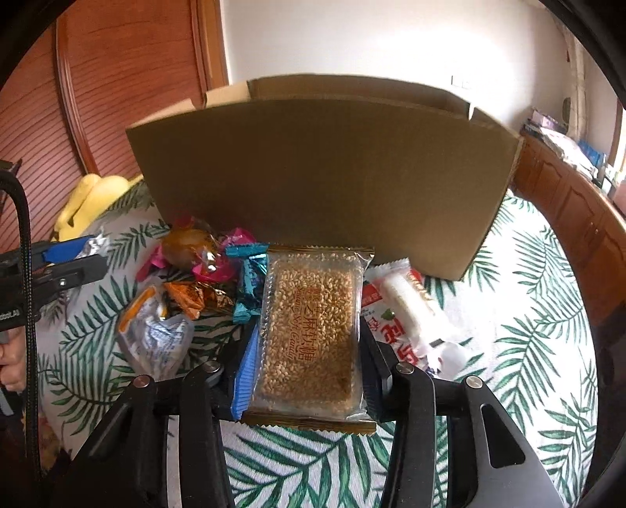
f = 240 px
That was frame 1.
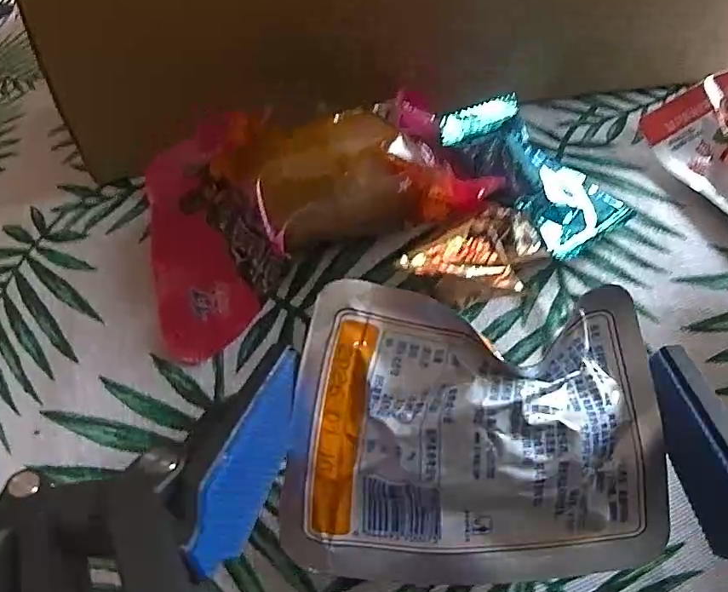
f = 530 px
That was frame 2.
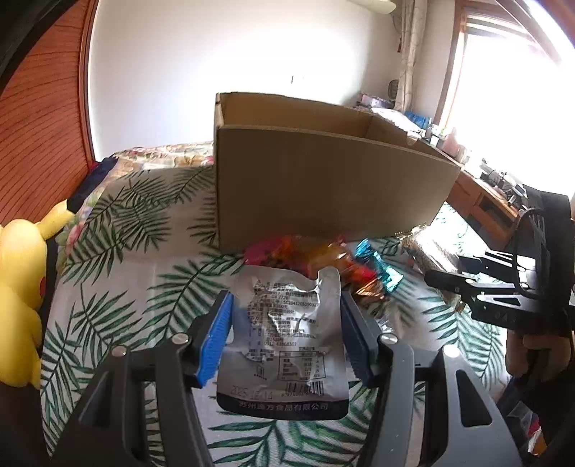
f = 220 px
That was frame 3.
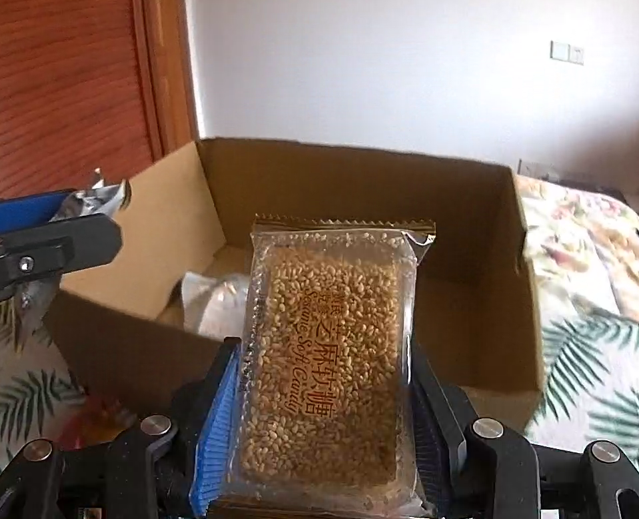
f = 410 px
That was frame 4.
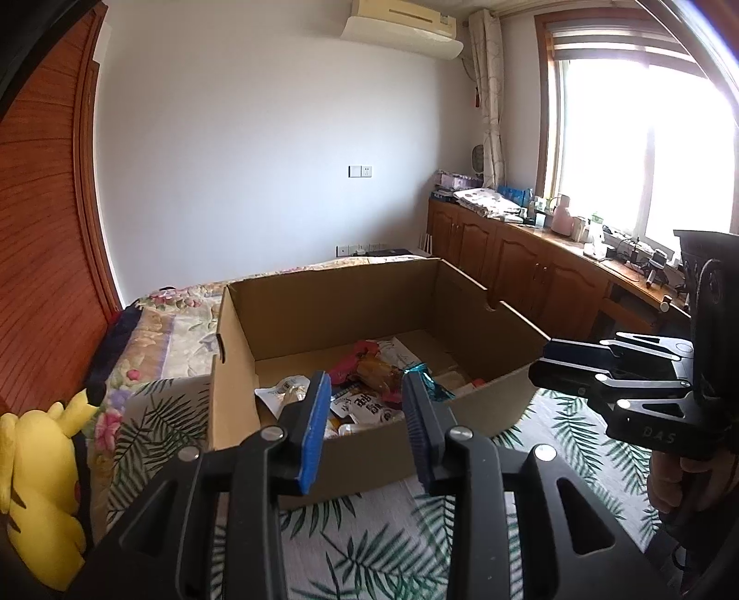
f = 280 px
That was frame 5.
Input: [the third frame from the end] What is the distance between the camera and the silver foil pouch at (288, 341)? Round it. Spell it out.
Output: nine centimetres
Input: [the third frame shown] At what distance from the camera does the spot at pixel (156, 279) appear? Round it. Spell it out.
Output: seventeen centimetres
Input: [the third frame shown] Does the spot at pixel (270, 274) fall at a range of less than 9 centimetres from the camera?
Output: no
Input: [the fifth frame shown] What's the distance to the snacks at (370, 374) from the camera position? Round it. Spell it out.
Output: thirty-three centimetres
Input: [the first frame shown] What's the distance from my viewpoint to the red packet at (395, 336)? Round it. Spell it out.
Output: twelve centimetres
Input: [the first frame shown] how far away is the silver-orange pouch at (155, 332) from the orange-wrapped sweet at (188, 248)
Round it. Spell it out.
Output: seven centimetres
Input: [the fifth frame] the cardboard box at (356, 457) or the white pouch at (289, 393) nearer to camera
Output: the cardboard box
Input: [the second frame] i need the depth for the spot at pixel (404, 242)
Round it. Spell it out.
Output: sixteen centimetres
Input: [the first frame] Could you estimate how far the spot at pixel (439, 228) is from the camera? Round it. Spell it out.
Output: fourteen centimetres
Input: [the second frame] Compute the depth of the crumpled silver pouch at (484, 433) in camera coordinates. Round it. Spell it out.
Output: ten centimetres
